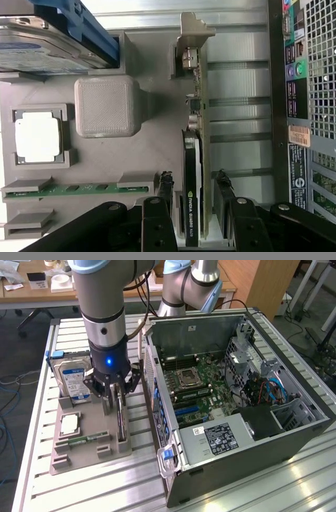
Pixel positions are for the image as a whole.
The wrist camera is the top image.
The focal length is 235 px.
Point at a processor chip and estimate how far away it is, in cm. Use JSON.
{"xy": [38, 136], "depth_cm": 22.8}
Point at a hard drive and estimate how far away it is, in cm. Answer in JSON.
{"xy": [41, 56], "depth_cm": 15.5}
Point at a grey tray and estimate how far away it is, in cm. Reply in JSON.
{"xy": [154, 145], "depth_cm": 24.9}
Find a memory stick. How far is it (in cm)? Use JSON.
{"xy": [77, 188], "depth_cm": 23.2}
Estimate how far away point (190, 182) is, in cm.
17.5
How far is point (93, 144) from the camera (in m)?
0.245
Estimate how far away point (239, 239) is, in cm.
7.7
